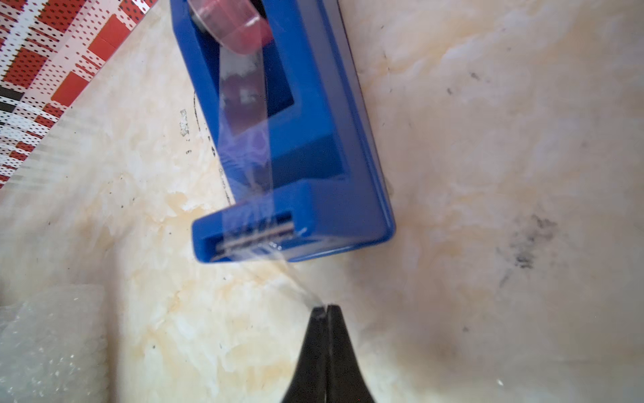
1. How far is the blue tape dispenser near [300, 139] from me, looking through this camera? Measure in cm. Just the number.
8
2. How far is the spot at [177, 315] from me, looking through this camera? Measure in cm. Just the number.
17
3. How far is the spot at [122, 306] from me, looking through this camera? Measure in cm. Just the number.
20
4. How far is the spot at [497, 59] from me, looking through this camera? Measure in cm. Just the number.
10
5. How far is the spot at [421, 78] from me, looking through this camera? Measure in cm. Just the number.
11
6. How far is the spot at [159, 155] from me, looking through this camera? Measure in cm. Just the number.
20
